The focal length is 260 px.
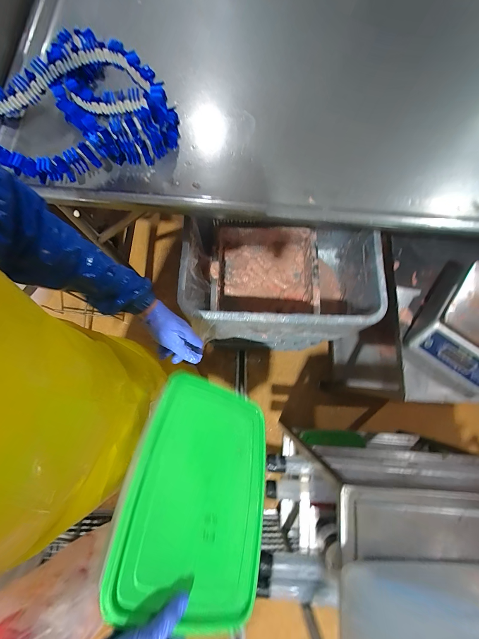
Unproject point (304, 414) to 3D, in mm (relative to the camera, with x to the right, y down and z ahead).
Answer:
(343, 502, 1393)

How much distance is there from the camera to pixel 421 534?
0.505 meters

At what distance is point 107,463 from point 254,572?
30.9cm

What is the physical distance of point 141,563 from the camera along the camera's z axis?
38.0 centimetres

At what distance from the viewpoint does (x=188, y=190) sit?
66.3 cm

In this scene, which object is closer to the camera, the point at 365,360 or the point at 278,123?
the point at 278,123

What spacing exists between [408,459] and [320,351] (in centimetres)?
60.9

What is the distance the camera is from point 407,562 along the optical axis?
0.485 meters

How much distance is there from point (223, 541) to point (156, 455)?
181 millimetres

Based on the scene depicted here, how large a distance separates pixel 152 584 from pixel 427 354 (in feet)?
2.470

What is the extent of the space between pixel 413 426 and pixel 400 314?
39.73 inches

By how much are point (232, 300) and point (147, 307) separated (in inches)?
18.87

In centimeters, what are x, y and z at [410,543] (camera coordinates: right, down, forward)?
(32.2, 42.2, 49.9)

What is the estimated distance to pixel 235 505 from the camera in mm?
482

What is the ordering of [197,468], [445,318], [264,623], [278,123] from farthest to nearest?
[264,623] → [278,123] → [445,318] → [197,468]

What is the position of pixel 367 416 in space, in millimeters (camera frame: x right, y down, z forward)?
(628, 479, 1301)

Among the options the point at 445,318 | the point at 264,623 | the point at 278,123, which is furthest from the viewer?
the point at 264,623

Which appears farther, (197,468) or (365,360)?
(365,360)

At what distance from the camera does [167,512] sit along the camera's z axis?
1.429ft

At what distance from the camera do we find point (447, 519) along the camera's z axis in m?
0.515

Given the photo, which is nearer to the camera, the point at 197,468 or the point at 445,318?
the point at 197,468

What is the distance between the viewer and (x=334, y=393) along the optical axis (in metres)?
1.343

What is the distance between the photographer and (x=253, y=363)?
1.445m
